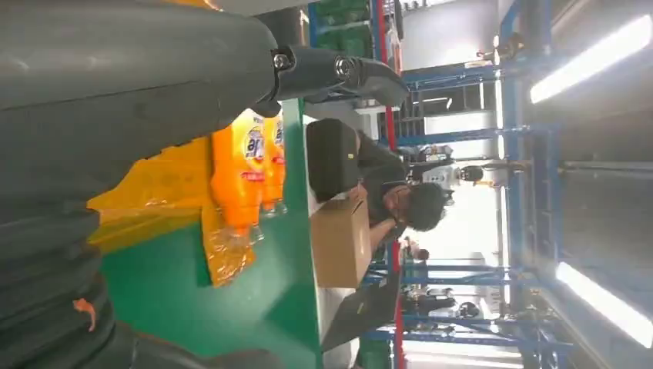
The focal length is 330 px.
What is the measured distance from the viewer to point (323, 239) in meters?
0.909

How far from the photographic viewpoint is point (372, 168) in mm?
1458

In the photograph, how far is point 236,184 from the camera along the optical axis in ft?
1.452

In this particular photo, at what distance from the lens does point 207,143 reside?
1.531 feet

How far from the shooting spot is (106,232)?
316 millimetres

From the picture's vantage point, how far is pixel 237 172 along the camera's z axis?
17.36 inches

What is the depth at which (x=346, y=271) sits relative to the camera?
2.985ft

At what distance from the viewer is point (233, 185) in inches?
17.42

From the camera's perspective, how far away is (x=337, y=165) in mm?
923

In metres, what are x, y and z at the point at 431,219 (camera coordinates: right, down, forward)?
(0.390, 0.127, 1.268)
